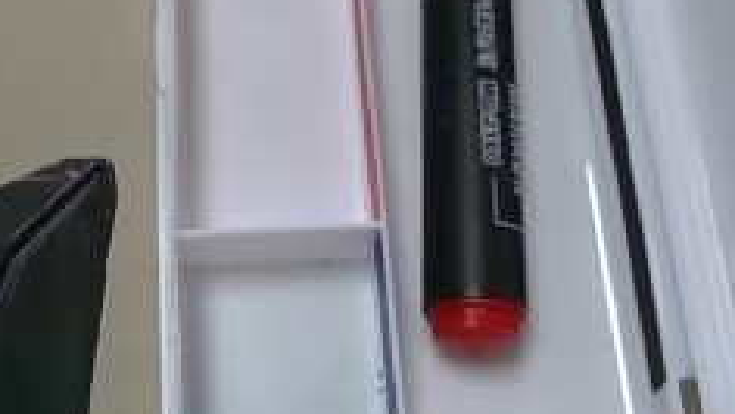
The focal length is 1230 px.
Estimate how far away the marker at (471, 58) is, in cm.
22.6
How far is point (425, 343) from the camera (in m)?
0.224
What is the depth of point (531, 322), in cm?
22.7
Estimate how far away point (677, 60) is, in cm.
23.8
